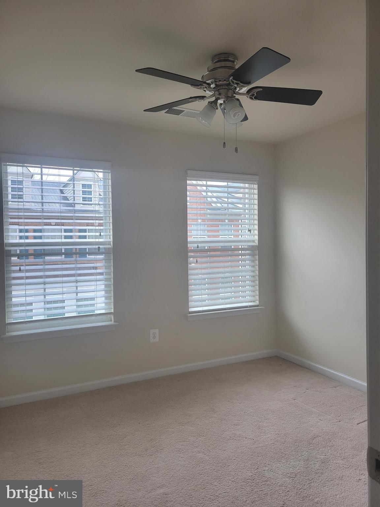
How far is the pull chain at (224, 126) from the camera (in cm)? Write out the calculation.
Endpoints: (224, 112), (224, 148)
Physical span ≈ 21.0 cm
Apparent span = 148 − 112 = 36 px
Focal length ≈ 380 px
Depth = focal length × physical span ÷ apparent span = 380 × 21.0 ÷ 36 = 221.7 cm
